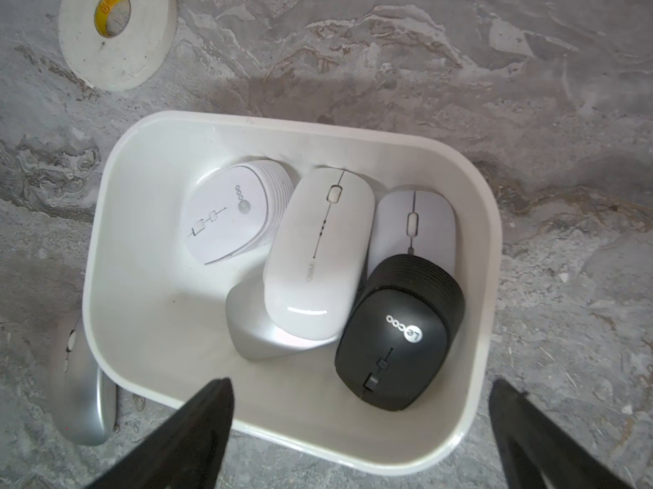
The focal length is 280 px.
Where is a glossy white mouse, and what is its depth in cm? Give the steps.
Position in the image: (317, 255)
Edges: (274, 241), (363, 267)
Apparent size = √((363 − 274)² + (267 − 241)²) = 93 px
Physical size ≈ 5.8 cm
Depth = focal length × physical size / apparent size = 280 × 5.8 / 93 = 17.5 cm
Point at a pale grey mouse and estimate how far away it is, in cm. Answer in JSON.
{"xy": [413, 220], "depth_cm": 19.3}
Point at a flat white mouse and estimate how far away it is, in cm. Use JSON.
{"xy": [231, 211], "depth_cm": 20.9}
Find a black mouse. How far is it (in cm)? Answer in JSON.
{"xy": [399, 334], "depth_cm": 15.5}
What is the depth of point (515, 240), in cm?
20.0
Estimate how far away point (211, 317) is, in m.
0.241
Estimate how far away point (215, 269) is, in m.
0.242
